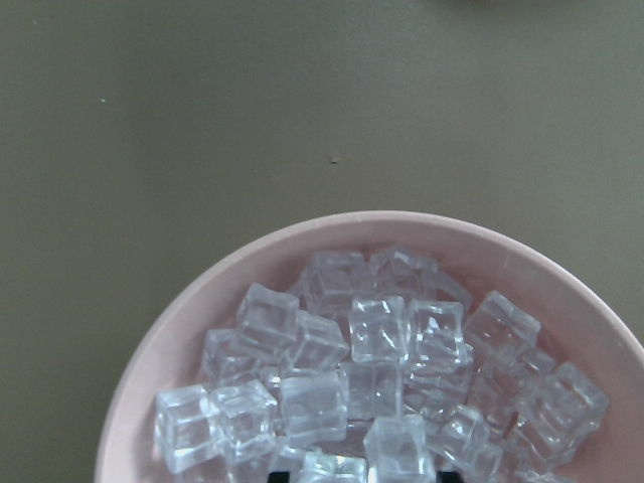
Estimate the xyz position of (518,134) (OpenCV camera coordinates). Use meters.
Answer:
(0.107, -0.058, 0.256)

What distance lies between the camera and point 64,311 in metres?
0.267

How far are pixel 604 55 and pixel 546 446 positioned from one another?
0.682ft

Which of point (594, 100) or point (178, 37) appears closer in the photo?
point (594, 100)

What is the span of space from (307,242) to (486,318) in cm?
7.8

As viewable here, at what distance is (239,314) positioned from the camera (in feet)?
0.642

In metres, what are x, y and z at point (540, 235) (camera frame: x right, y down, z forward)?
(0.117, -0.002, 0.251)

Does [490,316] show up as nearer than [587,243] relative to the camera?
Yes

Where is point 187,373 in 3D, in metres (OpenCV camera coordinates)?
(-0.057, 0.056, 0.195)

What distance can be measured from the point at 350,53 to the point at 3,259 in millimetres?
235

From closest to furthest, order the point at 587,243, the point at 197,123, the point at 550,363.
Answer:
1. the point at 550,363
2. the point at 587,243
3. the point at 197,123

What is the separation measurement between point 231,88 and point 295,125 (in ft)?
0.143

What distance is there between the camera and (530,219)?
25.2 centimetres

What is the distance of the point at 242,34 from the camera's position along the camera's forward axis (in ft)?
0.891

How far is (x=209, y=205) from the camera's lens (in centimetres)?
26.6

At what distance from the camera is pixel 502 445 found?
185mm

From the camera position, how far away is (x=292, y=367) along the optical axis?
0.633 ft

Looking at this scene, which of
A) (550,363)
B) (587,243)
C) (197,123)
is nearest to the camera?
(550,363)

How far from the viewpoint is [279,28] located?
0.270m

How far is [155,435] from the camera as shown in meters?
0.182

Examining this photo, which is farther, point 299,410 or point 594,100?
point 594,100

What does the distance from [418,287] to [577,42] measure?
0.578ft
